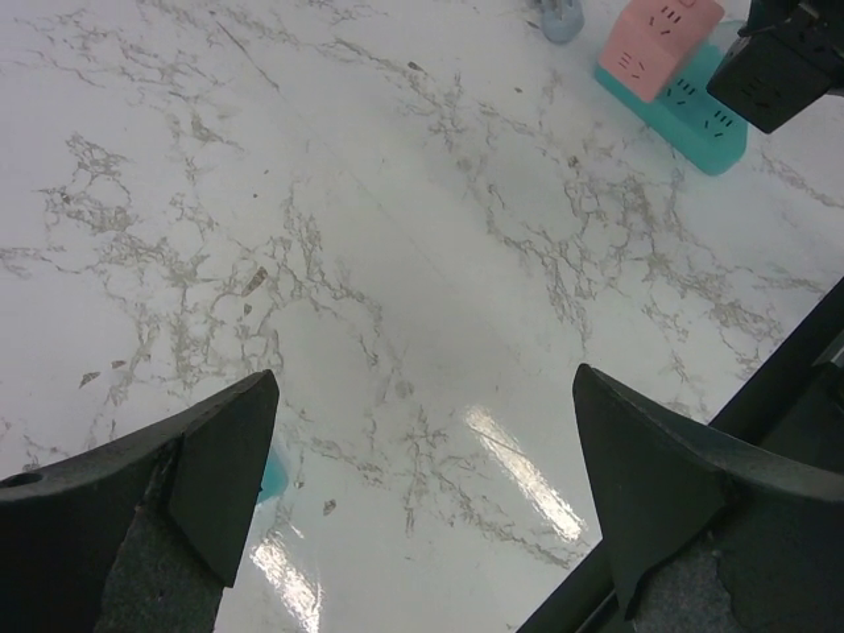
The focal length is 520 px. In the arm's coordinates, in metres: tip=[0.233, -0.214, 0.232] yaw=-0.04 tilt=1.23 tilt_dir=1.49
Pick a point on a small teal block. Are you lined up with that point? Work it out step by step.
Small teal block: at (707, 132)
Spot straight below the gripper: (393, 455)
Error right in the picture ≈ 0.260 m
Error up in the picture ≈ 0.262 m
Picture right, in the arm's axes = (cos(yaw), sin(yaw)) = (cos(-0.04), sin(-0.04)) = (0.999, -0.040)
Picture up, in the arm's axes = (-sin(yaw), cos(yaw)) = (0.040, 0.999)
Move = error right × picture right + error up × picture up = 0.260 × (0.999, -0.040) + 0.262 × (0.040, 0.999) = (0.270, 0.251) m
New position = tip + move = (0.233, -0.214) + (0.270, 0.251) = (0.503, 0.037) m
Distance to move = √(0.270² + 0.251²) = 0.369 m
Lined up (within 0.02 m)? 0.369 ≥ 0.02, so no
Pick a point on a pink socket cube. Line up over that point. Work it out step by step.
Pink socket cube: at (657, 33)
Spot straight below the gripper: (393, 455)
Error right in the picture ≈ 0.189 m
Error up in the picture ≈ 0.299 m
Picture right, in the arm's axes = (cos(yaw), sin(yaw)) = (cos(-0.04), sin(-0.04)) = (0.999, -0.040)
Picture up, in the arm's axes = (-sin(yaw), cos(yaw)) = (0.040, 0.999)
Move = error right × picture right + error up × picture up = 0.189 × (0.999, -0.040) + 0.299 × (0.040, 0.999) = (0.201, 0.291) m
New position = tip + move = (0.233, -0.214) + (0.201, 0.291) = (0.434, 0.077) m
Distance to move = √(0.201² + 0.291²) = 0.354 m
Lined up before moving (within 0.02 m)? 0.354 ≥ 0.02, so no
